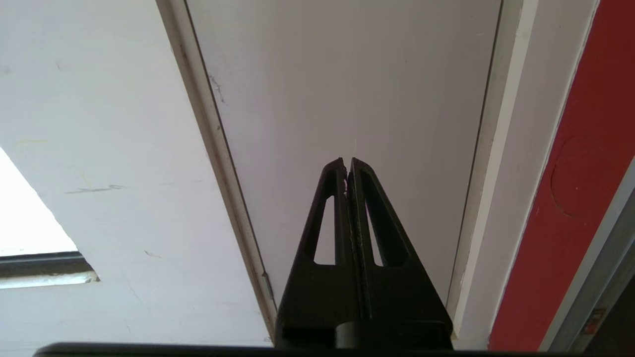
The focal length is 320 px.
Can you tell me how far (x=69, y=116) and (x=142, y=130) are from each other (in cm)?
13.2

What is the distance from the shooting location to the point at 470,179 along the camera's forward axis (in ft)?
2.295

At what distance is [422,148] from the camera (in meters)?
0.660

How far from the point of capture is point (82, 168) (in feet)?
2.190

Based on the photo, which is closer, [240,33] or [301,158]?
[240,33]

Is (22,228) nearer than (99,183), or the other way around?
(99,183)

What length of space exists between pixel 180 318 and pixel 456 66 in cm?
97.7

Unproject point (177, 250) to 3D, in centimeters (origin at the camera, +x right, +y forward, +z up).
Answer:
(-34.5, 79.7, -17.1)

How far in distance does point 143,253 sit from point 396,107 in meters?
0.694

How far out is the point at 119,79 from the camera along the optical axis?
561 millimetres

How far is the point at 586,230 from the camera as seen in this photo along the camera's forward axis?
530 mm

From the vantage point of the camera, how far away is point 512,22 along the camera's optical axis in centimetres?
52.5

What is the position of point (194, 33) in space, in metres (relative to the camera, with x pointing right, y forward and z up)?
(-0.208, 0.546, 0.250)

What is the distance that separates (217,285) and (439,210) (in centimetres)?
60.4

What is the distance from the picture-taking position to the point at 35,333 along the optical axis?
1.042 meters

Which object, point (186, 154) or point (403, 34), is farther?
point (186, 154)

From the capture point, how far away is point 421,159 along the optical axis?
0.675 meters
